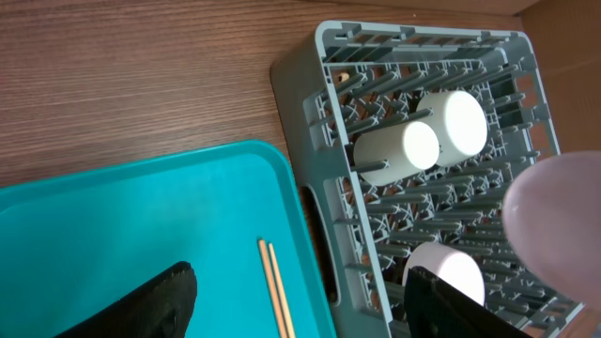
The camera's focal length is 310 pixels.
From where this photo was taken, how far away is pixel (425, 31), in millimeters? 413 mm, roughly.
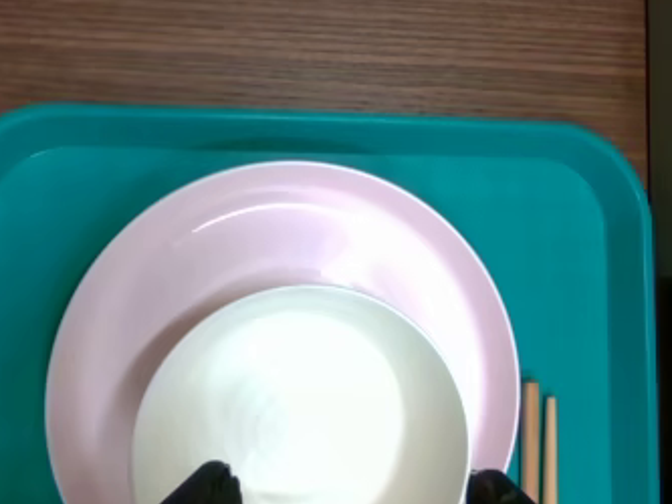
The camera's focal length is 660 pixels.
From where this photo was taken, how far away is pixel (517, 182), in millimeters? 301 mm, roughly.
